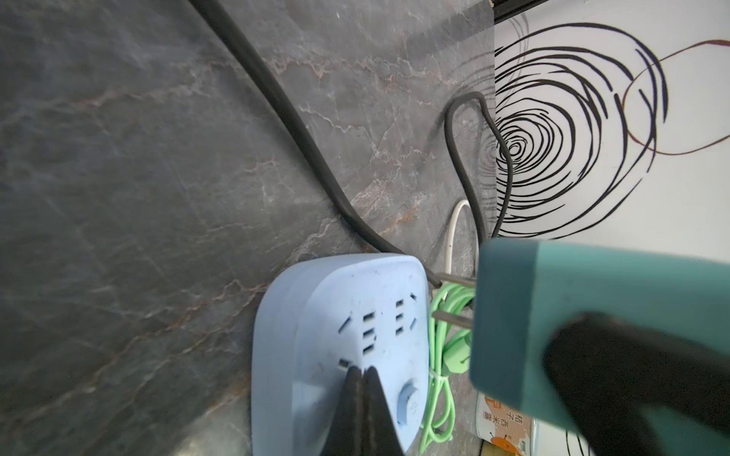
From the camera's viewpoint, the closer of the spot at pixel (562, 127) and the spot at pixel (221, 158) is the spot at pixel (221, 158).
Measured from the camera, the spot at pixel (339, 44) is 5 inches away.
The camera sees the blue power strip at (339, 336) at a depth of 4 inches.
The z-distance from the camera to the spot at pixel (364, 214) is 6 inches.
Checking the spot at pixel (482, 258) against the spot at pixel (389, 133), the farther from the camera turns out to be the spot at pixel (389, 133).
